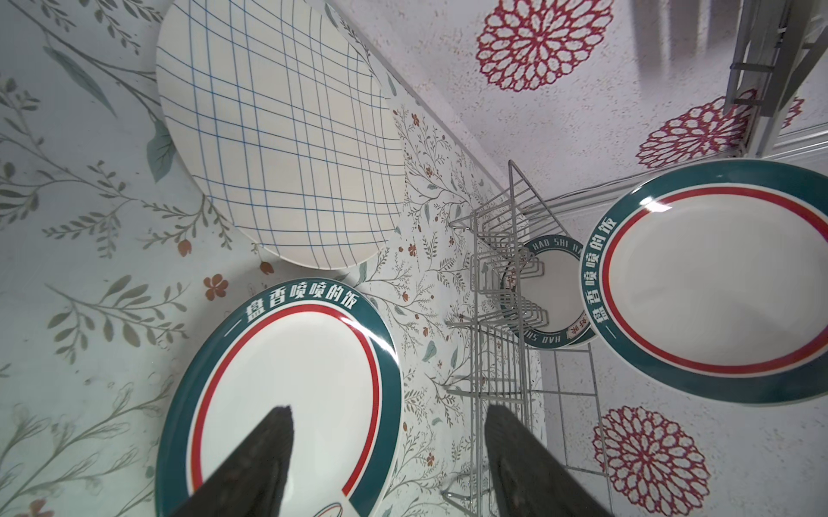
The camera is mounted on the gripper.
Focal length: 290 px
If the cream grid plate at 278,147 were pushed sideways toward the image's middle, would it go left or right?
Right.
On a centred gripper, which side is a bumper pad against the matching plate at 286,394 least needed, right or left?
Right.
